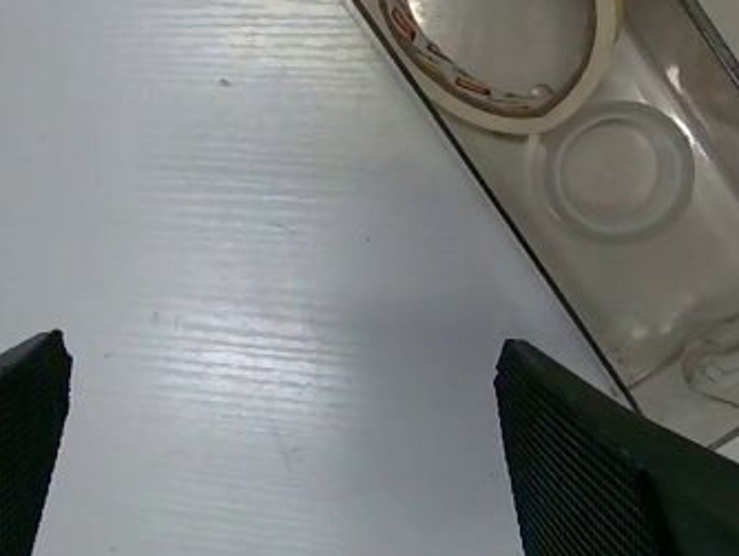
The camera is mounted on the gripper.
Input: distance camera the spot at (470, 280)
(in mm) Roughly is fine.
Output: 323 millimeters
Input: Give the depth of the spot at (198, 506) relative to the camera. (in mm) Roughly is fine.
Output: 340 millimeters
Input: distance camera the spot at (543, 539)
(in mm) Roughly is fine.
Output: 121 millimeters
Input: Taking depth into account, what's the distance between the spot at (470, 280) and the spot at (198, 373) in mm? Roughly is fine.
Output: 109 millimeters
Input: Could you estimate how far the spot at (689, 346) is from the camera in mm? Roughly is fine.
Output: 324 millimeters
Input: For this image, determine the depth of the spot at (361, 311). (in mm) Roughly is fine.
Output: 325 millimeters
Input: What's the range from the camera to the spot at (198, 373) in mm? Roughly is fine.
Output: 330 millimeters
